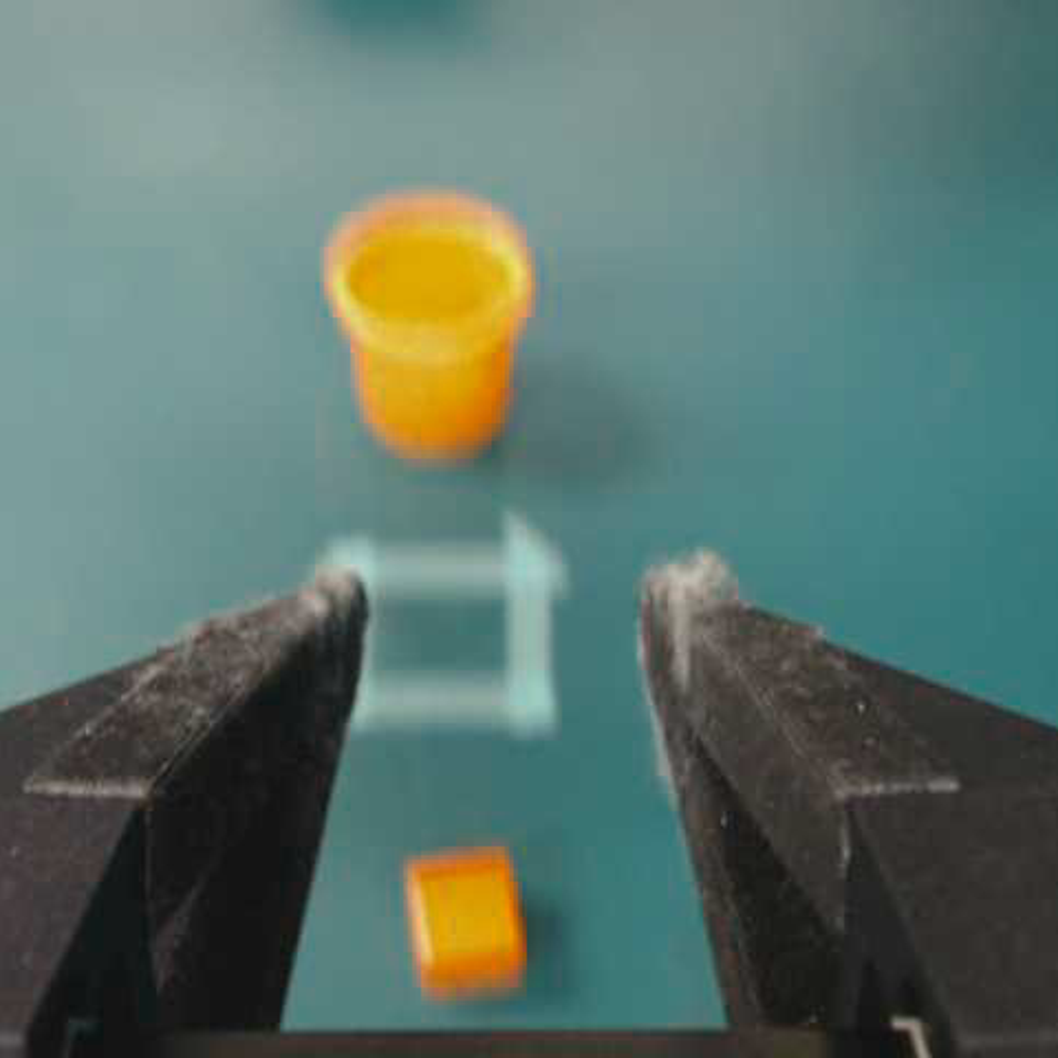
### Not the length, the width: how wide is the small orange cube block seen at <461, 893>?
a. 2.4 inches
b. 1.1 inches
b

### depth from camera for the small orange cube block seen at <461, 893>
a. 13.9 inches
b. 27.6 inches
a

